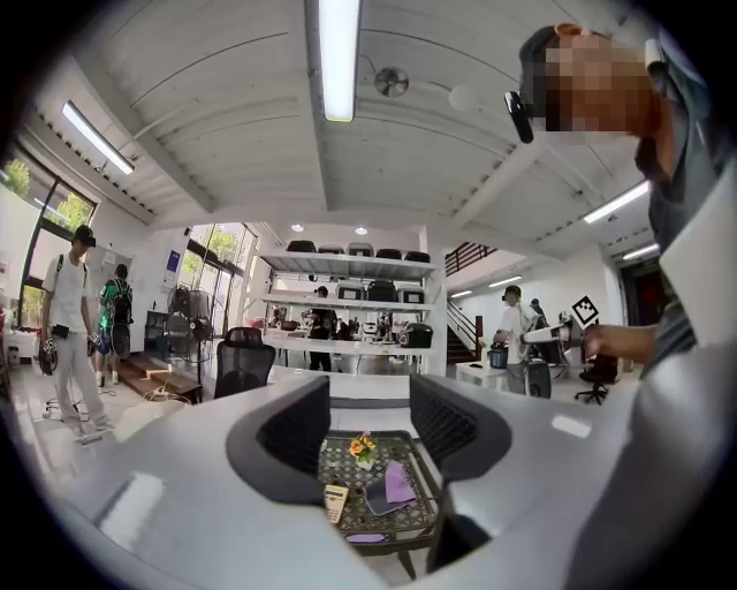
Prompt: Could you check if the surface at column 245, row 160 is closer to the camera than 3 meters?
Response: Yep.

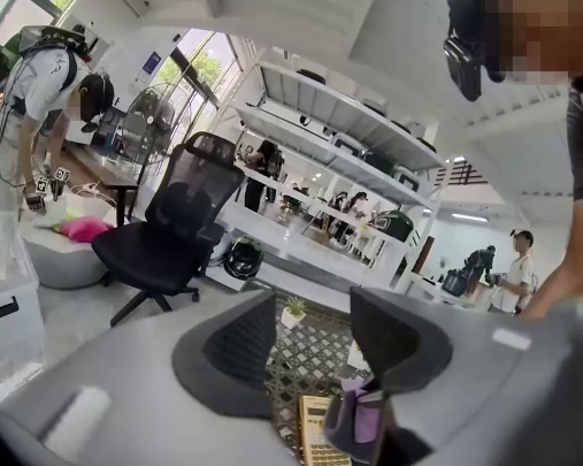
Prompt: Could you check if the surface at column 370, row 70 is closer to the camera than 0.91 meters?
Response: Nope.

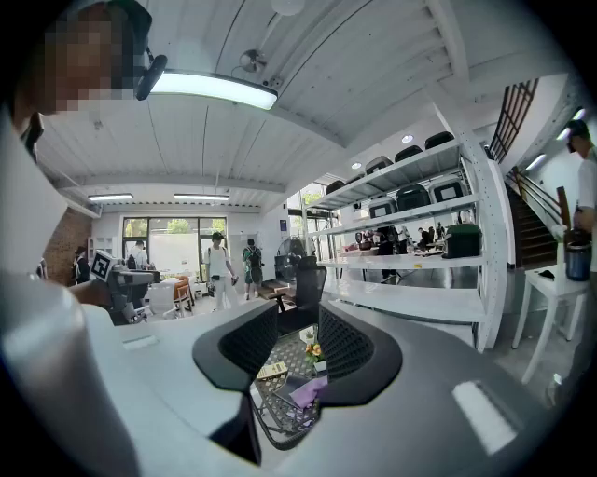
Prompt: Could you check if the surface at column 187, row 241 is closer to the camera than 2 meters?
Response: Nope.

